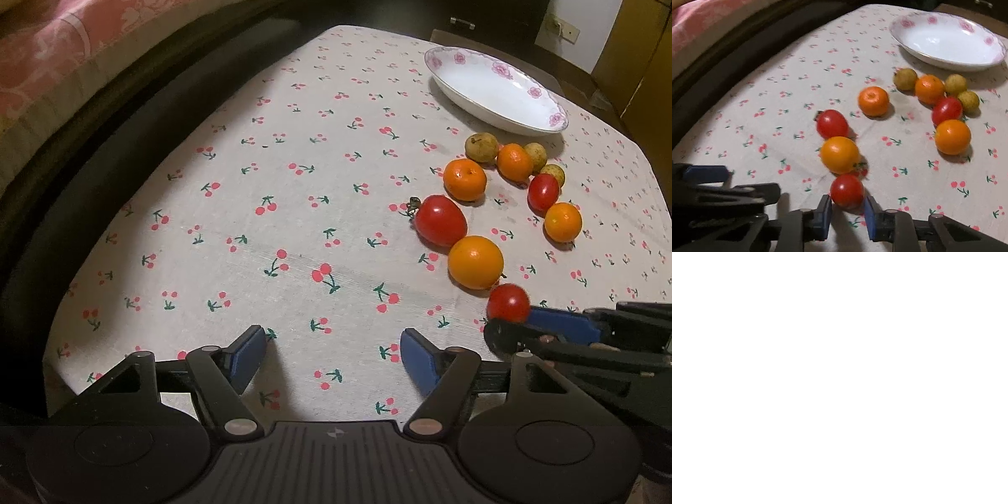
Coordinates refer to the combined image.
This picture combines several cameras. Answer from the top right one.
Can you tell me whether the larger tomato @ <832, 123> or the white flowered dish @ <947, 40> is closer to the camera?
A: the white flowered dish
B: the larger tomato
B
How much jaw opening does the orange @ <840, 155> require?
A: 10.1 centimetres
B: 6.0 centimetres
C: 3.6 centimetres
C
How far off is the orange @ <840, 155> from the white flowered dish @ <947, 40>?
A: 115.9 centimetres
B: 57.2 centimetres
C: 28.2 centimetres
C
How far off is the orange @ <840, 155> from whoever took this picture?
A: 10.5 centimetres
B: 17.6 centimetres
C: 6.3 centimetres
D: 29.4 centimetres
B
